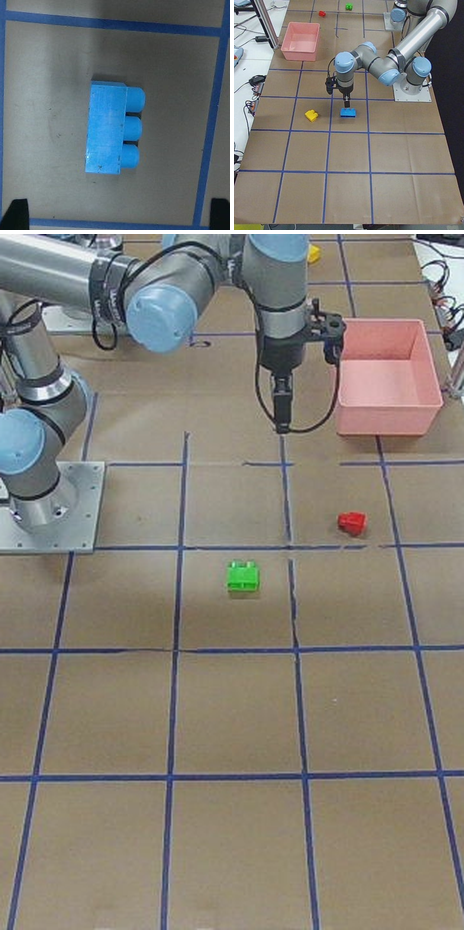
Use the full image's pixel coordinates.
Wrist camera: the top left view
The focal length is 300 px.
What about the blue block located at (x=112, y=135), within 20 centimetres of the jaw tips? yes
